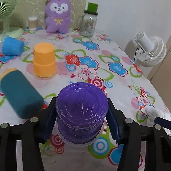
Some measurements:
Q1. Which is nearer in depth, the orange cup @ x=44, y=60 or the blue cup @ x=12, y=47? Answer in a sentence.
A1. Comparing the orange cup @ x=44, y=60 with the blue cup @ x=12, y=47, the nearer to the camera is the orange cup.

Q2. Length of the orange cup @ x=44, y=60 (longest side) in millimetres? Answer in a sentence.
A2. In the real world, the longest dimension of the orange cup @ x=44, y=60 is about 94 mm.

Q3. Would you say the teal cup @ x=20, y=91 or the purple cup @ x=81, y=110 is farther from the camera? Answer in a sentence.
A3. Of the teal cup @ x=20, y=91 and the purple cup @ x=81, y=110, the one with the larger depth is the teal cup.

